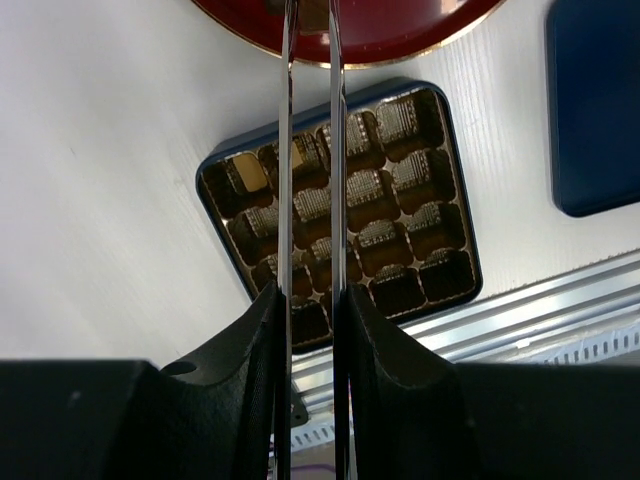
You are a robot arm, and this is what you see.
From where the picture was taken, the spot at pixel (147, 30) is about 11.0 in away.
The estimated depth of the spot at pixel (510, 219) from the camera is 14.1 in.
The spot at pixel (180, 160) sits 12.7 in from the camera.
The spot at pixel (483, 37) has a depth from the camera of 11.5 in.
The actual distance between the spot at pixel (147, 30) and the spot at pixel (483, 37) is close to 9.7 in.
